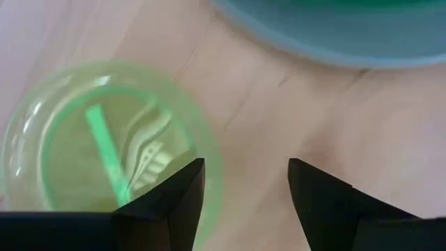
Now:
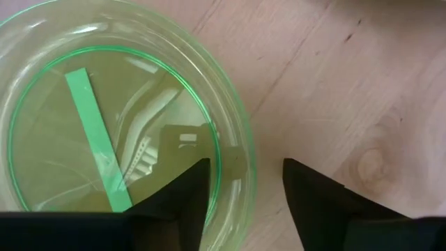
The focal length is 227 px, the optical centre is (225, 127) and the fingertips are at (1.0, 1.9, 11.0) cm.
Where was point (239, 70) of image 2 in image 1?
[209, 105]
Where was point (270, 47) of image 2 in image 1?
[229, 89]
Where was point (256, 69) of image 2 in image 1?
[220, 103]
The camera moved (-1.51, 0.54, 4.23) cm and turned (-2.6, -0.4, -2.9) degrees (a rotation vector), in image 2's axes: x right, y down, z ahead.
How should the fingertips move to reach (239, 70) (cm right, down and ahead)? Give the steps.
In image 1: (209, 105)
Lens distortion: small
With the camera's turn undone = (209, 105) rotated by (2.6, 0.4, 2.9) degrees = (212, 94)
Shift in x = 212 - 239 = -27 px
Pixels from centre = 212 - 225 = -13 px
Depth = (focal length · move right - pixels from centre · move ahead) / shift = (227 · (-1.51) - (-13) · 4.23) / (-27) = (-342.77 - (-54.99)) / (-27) = -287.78 / (-27) = 10.7 cm
Right of the camera = (x - centre x) · depth / focal length = (239 - 225) · 10.7 / 227 = 0.7 cm
Down from the camera = (y - centre y) · depth / focal length = (70 - 127) · 10.7 / 227 = -2.7 cm
From the fingertips = (right, down, depth) - fingertips = (0.7, -2.7, 10.7) - (1.0, 1.9, 11.0) = (-0.3, -4.6, -0.3) cm
Is that point where the fingertips would close? no
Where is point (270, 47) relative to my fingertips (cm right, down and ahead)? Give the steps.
In image 1: (229, 89)
Lens distortion: small
With the camera's turn undone = (229, 89) rotated by (2.6, 0.4, 2.9) degrees = (233, 79)
Shift in x = 233 - 270 = -37 px
Pixels from centre = 233 - 225 = 8 px
Depth = (focal length · move right - pixels from centre · move ahead) / shift = (227 · (-1.51) - 8 · 4.23) / (-37) = (-342.77 - 33.84) / (-37) = -376.61 / (-37) = 10.2 cm
Right of the camera = (x - centre x) · depth / focal length = (270 - 225) · 10.2 / 227 = 2.0 cm
Down from the camera = (y - centre y) · depth / focal length = (47 - 127) · 10.2 / 227 = -3.6 cm
From the fingertips = (right, down, depth) - fingertips = (2.0, -3.6, 10.2) - (1.0, 1.9, 11.0) = (1.0, -5.5, -0.8) cm
Is that point where the fingertips would close? no
